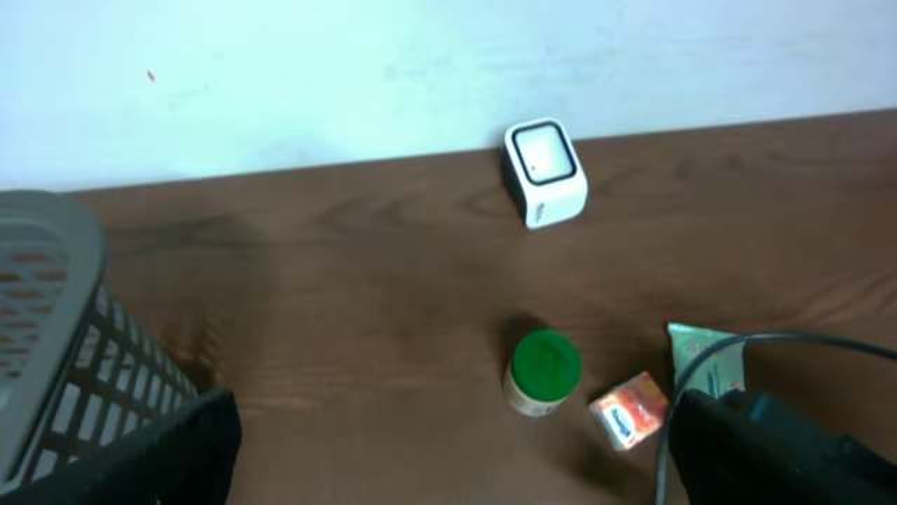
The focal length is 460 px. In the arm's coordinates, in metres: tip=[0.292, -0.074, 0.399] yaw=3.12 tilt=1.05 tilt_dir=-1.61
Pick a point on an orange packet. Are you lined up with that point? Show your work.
Orange packet: pixel (631, 408)
Spot straight below the gripper: below the image
Gap right in the image ≈ 0.202 m
Gap up in the image ≈ 0.104 m
Image right, in the arm's axes = (cos(yaw), sin(yaw)) = (cos(3.12), sin(3.12)) = (-1.000, 0.022)
Image up, in the arm's axes = (-sin(yaw), cos(yaw)) = (-0.022, -1.000)
Move = gap right × image right + gap up × image up = 0.202 × (-1.000, 0.022) + 0.104 × (-0.022, -1.000) = (-0.204, -0.100) m
New position = tip + move = (0.292, -0.074) + (-0.204, -0.100) = (0.088, -0.174) m
Length of the move = √((-0.204)² + (-0.100)²) = 0.227 m
Lined up (within 0.02 m)? 0.227 ≥ 0.02, so no
